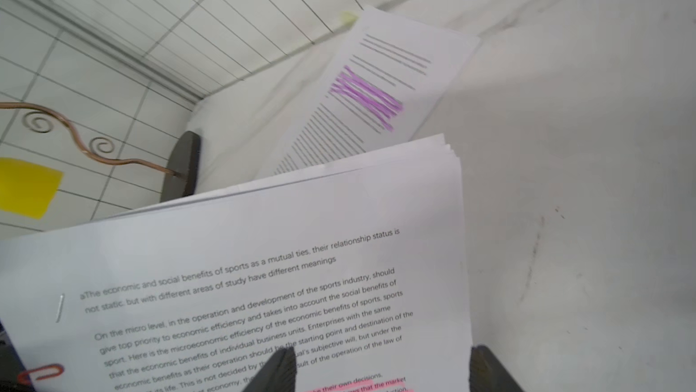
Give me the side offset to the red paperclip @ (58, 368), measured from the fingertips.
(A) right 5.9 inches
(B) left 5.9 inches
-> (B) left 5.9 inches
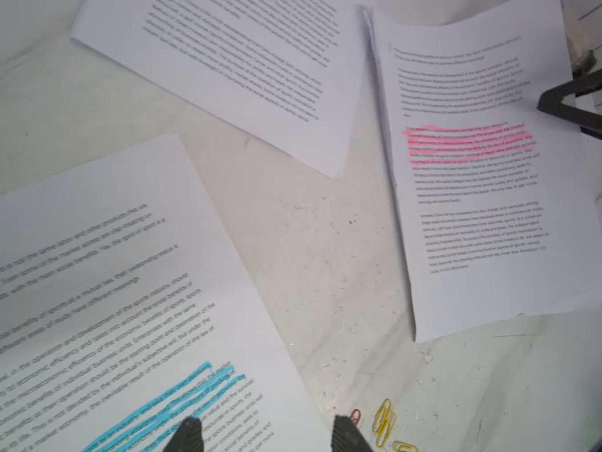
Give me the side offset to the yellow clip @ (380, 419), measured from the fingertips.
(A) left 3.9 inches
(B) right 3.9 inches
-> (B) right 3.9 inches
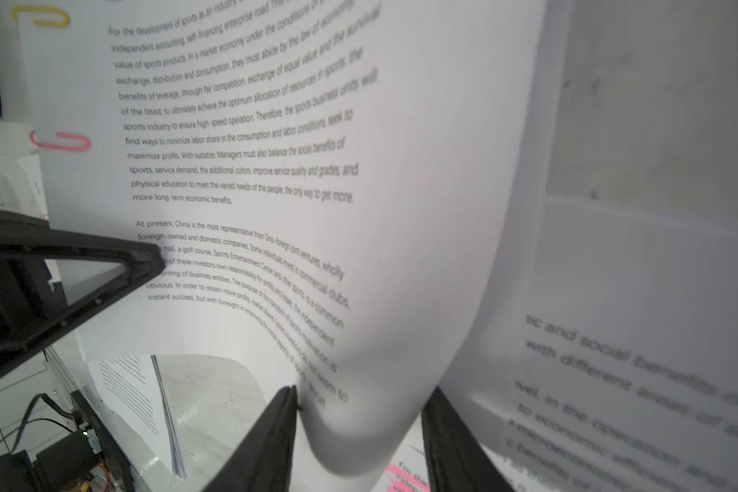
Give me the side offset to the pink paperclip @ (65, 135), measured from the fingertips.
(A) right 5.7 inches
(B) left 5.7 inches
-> (B) left 5.7 inches
